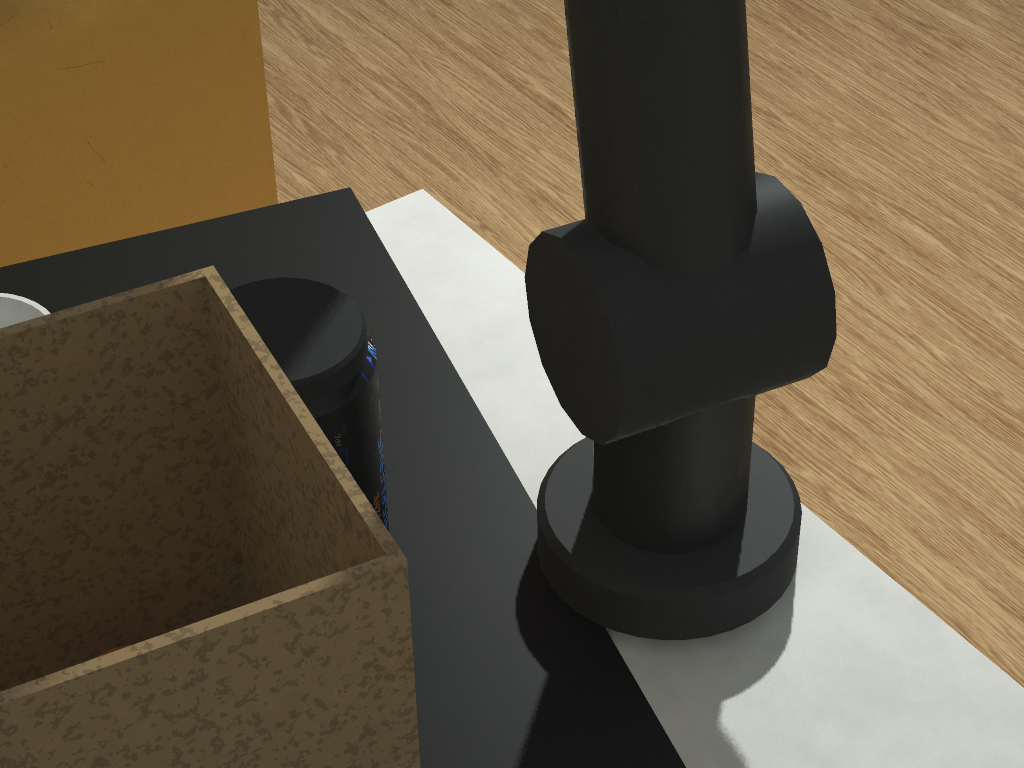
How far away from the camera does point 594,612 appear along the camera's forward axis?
3.440ft

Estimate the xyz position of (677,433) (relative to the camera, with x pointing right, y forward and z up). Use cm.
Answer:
(7.6, 99.4, -2.3)

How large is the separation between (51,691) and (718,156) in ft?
1.21

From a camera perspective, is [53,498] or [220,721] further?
[53,498]

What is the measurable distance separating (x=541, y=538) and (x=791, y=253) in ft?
0.67

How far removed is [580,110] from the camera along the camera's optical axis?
0.93m

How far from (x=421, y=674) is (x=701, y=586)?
141 millimetres

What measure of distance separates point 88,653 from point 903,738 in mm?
382

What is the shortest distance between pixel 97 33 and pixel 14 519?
547 millimetres

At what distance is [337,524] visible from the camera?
0.84m

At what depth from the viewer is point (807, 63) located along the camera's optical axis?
118.58 inches

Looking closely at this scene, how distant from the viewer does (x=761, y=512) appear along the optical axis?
41.96 inches

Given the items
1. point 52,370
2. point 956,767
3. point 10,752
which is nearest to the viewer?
point 10,752

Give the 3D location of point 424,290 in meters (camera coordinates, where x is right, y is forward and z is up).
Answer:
(-0.051, 1.265, 0.055)

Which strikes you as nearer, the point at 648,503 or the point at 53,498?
the point at 53,498

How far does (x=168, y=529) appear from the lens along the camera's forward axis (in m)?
0.99

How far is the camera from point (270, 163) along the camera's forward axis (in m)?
1.55

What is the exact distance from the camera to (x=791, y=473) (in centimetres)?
236.6

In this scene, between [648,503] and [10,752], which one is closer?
[10,752]

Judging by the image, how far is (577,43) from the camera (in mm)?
916

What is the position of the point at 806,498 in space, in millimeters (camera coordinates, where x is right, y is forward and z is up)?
(319, 2335, -124)

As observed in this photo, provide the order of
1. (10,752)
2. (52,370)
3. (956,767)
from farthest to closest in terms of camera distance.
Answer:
(956,767)
(52,370)
(10,752)

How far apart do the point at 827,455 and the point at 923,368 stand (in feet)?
0.64
